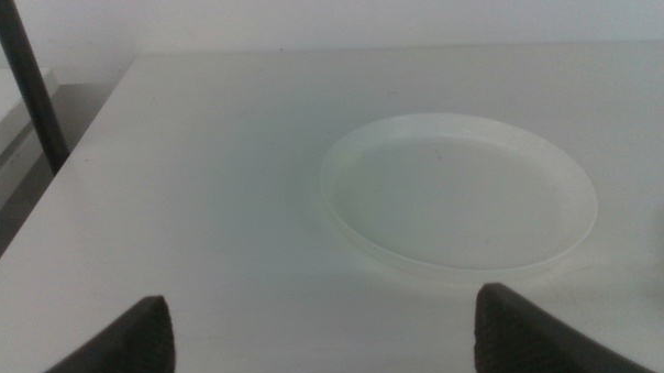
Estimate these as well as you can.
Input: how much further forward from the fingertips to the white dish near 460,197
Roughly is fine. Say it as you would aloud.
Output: twenty-four centimetres
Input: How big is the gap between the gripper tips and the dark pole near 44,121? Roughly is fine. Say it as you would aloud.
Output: thirty-eight centimetres
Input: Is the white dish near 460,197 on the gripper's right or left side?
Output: right
